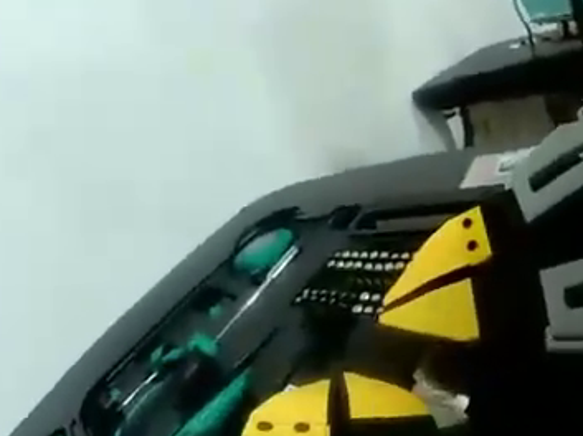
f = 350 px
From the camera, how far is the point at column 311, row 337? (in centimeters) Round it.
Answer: 18 cm
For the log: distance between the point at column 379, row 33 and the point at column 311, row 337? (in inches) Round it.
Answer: 41 in
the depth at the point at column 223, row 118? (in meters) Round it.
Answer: 0.63 m
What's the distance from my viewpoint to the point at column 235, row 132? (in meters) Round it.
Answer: 0.65 m
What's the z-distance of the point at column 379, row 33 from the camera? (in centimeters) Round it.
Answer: 95 cm
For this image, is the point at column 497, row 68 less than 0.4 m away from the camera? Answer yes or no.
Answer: no
